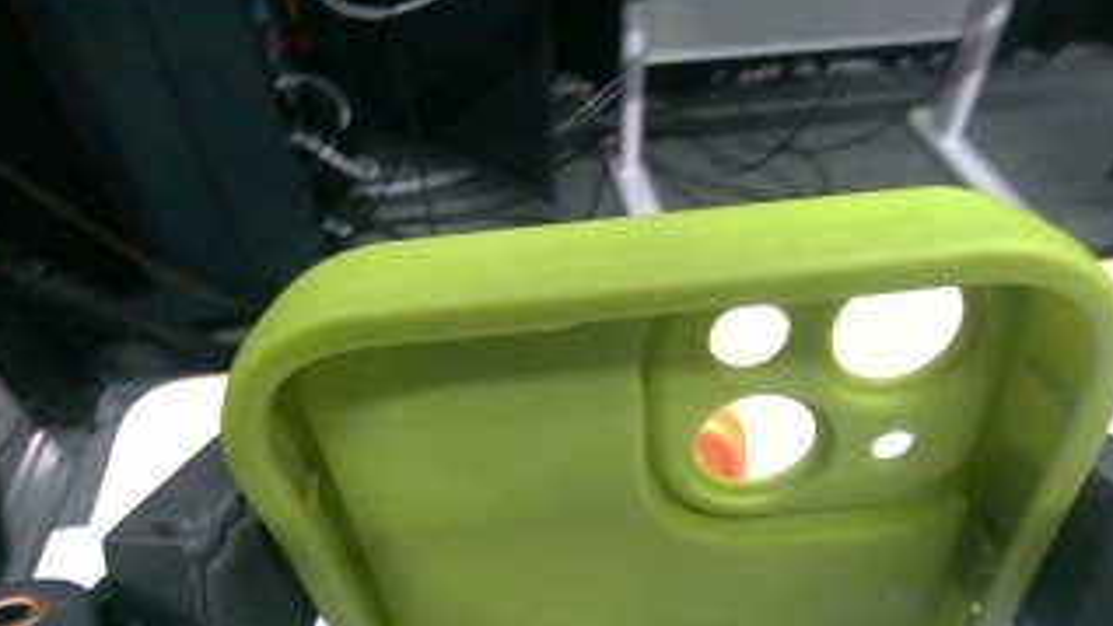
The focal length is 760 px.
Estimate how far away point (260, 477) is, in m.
0.065
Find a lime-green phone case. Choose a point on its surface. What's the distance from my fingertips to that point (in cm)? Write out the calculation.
Where the fingertips would meet: pixel (649, 428), depth: about 11.4 cm
Lime-green phone case: pixel (596, 589), depth: about 8.6 cm
Ahead = object depth - fingertip depth = 8.6 - 11.4 = -2.8 cm
Right of the fingertips: about -0.8 cm
Down from the fingertips: about 1.6 cm
Total distance = sqrt(ahead^2 + right^2 + down^2) = sqrt((-2.8)^2 + (-0.8)^2 + 1.6^2) = 3.3 cm
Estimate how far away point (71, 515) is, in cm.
110.8
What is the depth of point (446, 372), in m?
0.069
